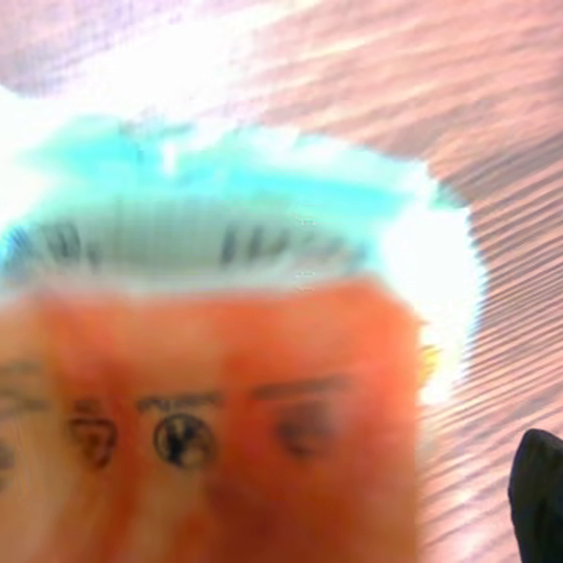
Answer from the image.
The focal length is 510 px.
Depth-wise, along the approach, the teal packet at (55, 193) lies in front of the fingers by 9 centimetres.
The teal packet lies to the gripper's left.
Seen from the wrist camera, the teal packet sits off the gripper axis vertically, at 3 centimetres up.
